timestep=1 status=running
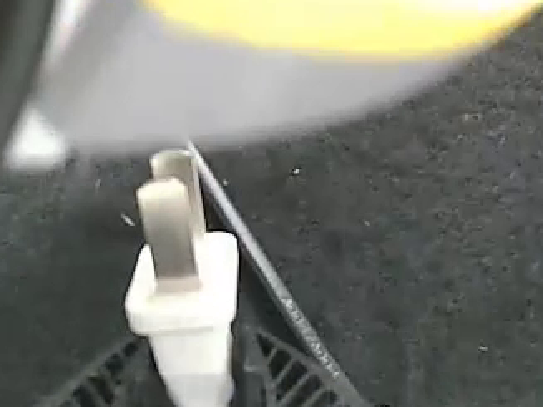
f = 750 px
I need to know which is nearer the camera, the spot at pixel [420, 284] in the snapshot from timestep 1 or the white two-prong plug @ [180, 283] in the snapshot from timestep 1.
white two-prong plug @ [180, 283] in the snapshot from timestep 1
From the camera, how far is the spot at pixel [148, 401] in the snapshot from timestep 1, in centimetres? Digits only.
11.3
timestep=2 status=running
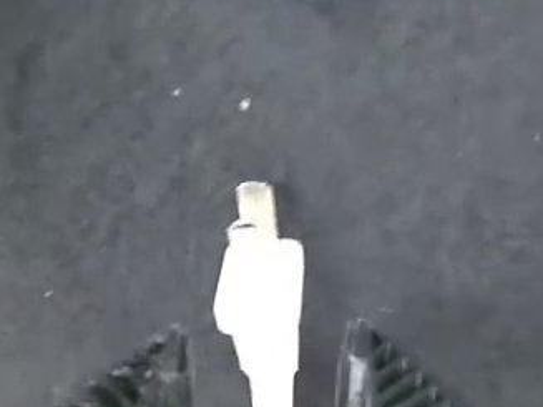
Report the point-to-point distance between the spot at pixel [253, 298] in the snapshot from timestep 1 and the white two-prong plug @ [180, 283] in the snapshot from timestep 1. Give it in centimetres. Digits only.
5.7
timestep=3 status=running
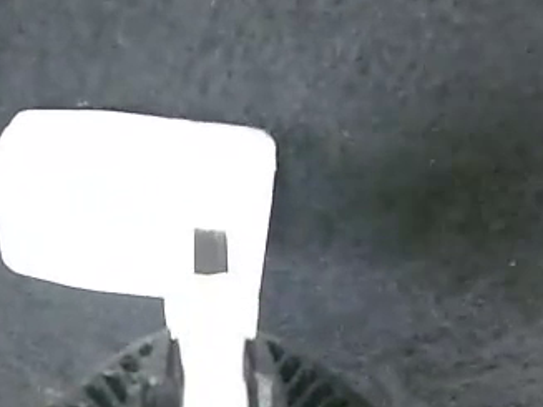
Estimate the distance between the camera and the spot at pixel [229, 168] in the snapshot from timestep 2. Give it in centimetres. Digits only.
13.5
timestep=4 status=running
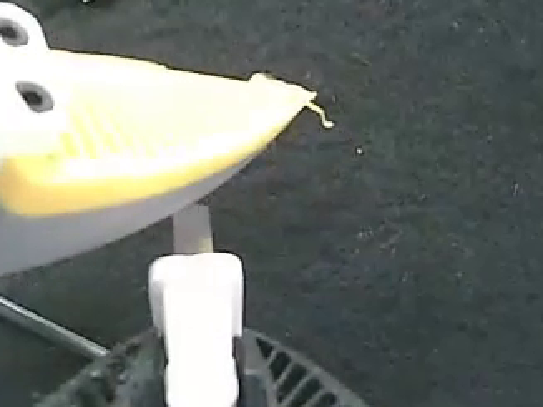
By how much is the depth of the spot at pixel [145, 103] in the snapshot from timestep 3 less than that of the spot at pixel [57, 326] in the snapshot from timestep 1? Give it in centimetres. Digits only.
2.3
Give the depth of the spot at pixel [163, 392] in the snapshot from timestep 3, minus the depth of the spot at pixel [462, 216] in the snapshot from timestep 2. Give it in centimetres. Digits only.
-2.3
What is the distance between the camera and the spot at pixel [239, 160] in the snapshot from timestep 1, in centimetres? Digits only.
17.4
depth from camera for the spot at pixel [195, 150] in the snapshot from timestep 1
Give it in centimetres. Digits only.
17.3
